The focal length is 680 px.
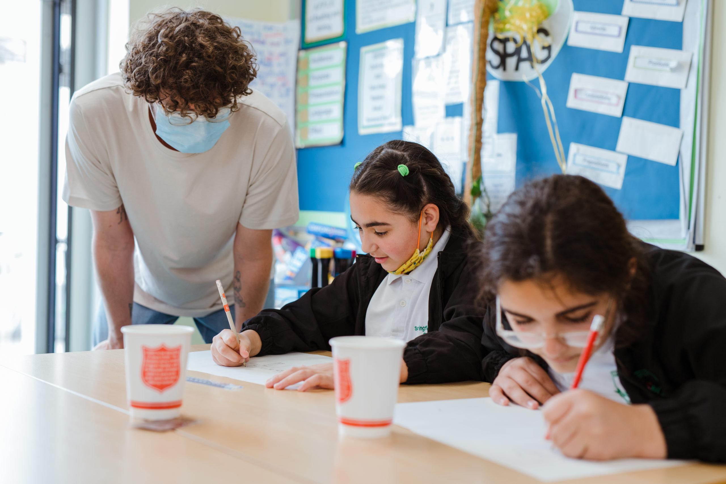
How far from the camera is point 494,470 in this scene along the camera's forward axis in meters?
0.69

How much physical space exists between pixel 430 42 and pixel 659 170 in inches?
40.5

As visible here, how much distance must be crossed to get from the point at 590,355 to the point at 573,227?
159 millimetres

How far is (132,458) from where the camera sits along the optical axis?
73cm

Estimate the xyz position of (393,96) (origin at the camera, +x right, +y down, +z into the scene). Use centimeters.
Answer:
(12, -57, 265)

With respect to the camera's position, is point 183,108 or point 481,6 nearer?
point 183,108

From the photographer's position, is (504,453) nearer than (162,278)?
Yes

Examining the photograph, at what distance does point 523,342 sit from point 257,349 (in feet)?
2.22

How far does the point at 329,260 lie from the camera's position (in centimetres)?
231

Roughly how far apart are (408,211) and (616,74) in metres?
0.85

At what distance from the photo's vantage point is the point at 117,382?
3.68ft

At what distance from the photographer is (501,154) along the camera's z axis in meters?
2.21

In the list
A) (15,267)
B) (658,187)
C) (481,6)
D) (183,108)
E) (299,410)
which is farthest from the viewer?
(15,267)

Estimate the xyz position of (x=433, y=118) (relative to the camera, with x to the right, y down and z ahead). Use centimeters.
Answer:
(26, -45, 249)

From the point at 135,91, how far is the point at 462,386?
0.95m

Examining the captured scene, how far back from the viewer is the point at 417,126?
256cm

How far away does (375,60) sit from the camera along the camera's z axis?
2736 millimetres

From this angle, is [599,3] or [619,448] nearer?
[619,448]

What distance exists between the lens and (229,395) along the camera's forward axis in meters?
1.03

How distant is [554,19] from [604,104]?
0.32 metres

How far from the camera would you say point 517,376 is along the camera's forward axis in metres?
1.04

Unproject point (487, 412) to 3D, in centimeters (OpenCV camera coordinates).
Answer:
(17, 24, 95)

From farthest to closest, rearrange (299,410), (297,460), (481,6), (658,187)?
1. (481,6)
2. (658,187)
3. (299,410)
4. (297,460)
